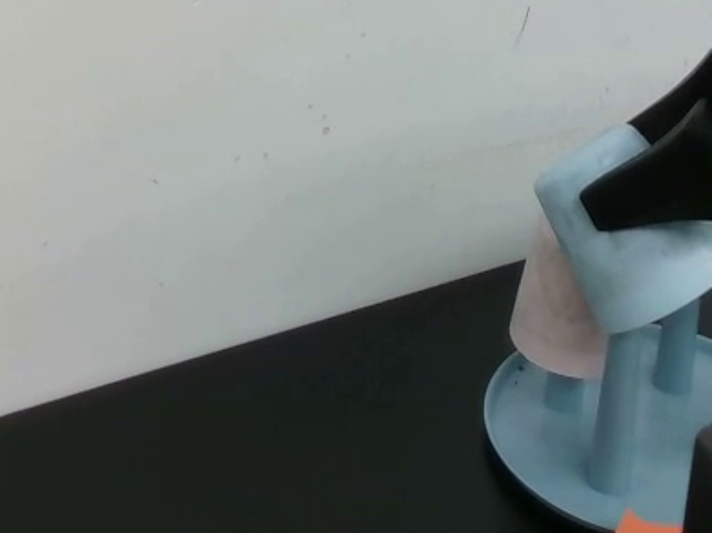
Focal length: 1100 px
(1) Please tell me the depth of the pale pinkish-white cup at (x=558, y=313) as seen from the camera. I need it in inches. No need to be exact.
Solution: The camera is 24 in from the pale pinkish-white cup at (x=558, y=313).
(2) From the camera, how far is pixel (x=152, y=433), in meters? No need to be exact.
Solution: Estimated at 0.66 m.
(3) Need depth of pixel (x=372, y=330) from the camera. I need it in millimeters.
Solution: It's 756 mm away.
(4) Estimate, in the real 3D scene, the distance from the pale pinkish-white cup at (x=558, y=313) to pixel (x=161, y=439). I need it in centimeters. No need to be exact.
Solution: approx 24 cm
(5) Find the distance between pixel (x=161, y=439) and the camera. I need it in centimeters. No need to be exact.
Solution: That's 66 cm.
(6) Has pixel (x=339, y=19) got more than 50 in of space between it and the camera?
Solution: No
